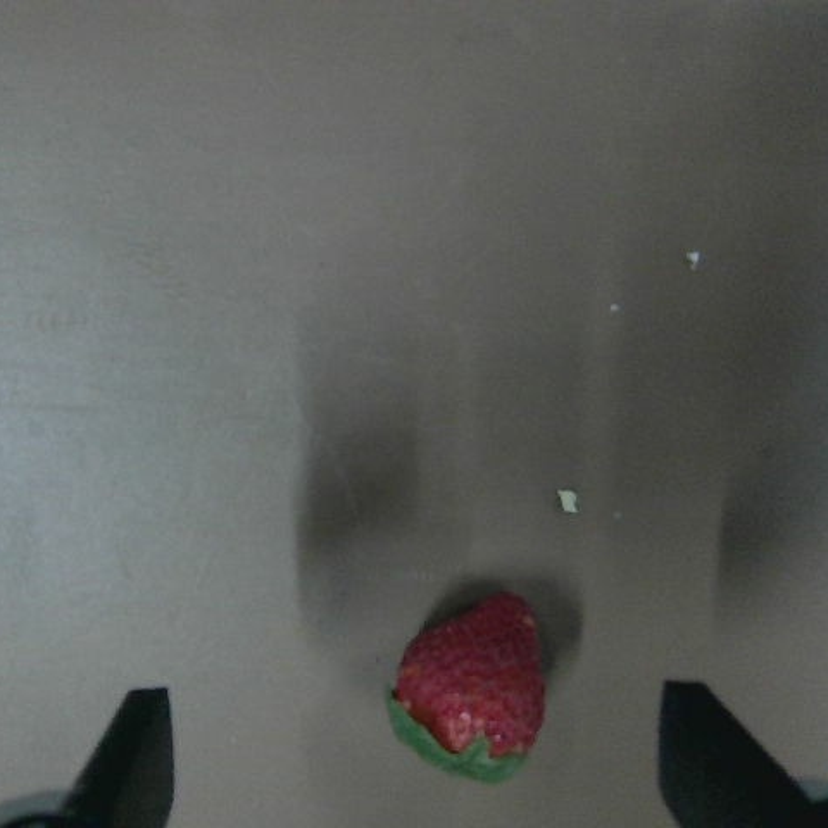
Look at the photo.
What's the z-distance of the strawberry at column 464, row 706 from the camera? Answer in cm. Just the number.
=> 15.6
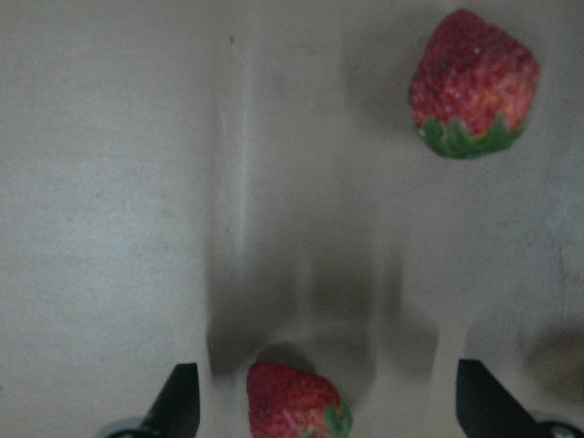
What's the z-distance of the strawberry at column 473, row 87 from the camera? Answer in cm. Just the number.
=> 10.1
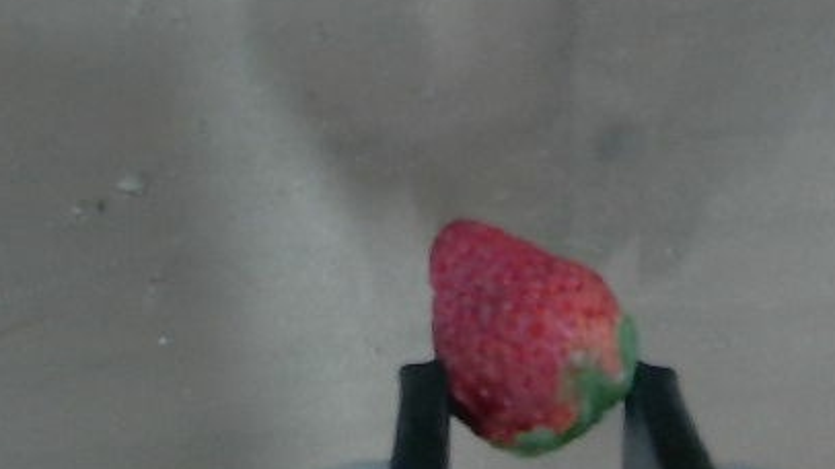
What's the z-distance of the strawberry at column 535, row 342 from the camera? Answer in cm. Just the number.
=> 14.1
